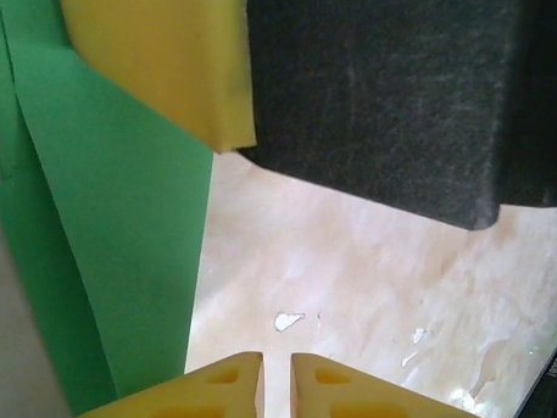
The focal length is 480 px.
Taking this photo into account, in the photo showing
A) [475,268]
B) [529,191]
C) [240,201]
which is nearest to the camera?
[529,191]

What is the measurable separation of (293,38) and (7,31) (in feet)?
0.151

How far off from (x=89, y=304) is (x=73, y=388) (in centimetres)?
1.6

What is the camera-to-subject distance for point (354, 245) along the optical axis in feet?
0.484

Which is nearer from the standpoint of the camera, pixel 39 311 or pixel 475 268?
pixel 39 311

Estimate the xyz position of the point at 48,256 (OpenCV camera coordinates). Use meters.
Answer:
(-0.040, 0.008, 0.082)

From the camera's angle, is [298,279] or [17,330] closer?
[17,330]

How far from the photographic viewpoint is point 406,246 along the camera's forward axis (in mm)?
171

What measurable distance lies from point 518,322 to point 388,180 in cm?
26.4

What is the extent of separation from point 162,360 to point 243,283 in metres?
0.026

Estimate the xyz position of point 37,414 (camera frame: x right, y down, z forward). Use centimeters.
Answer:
(-4.4, 3.7, 8.6)

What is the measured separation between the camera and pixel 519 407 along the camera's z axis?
1.057 feet

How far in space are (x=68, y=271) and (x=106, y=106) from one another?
0.098 feet

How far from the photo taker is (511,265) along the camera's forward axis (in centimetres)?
25.4

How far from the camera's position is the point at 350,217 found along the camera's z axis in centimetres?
14.4

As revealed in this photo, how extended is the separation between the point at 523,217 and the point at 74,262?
238 millimetres

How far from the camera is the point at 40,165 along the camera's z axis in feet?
0.255

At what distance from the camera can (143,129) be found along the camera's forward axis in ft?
0.292

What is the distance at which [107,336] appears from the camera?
91 millimetres

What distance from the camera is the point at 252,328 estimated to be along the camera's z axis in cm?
12.3

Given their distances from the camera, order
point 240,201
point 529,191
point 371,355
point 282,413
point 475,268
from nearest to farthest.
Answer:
point 529,191, point 240,201, point 282,413, point 371,355, point 475,268

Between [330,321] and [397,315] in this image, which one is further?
[397,315]

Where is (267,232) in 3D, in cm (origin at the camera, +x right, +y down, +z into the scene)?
(-0.3, 0.6, 12.0)
